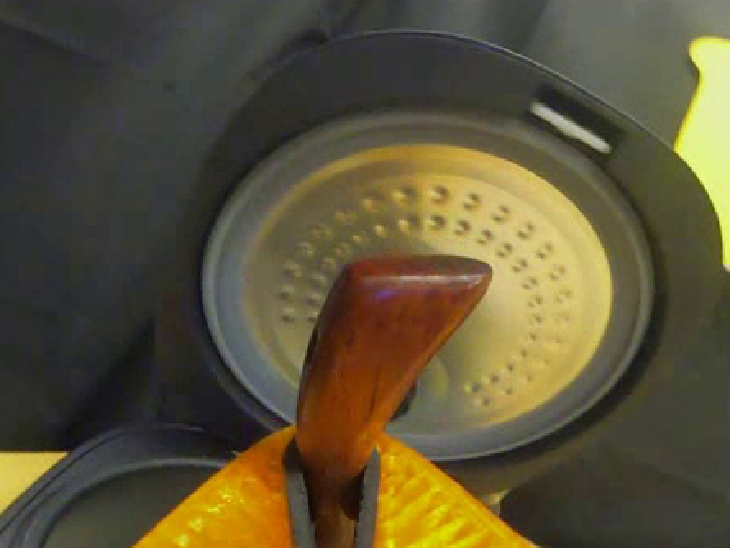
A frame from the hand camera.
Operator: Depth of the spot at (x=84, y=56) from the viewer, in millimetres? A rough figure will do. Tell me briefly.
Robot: The depth is 642 mm.
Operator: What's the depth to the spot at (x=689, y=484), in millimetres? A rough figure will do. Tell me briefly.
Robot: About 522 mm from the camera.
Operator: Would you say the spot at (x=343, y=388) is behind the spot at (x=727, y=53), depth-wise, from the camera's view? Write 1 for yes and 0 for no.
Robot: 0
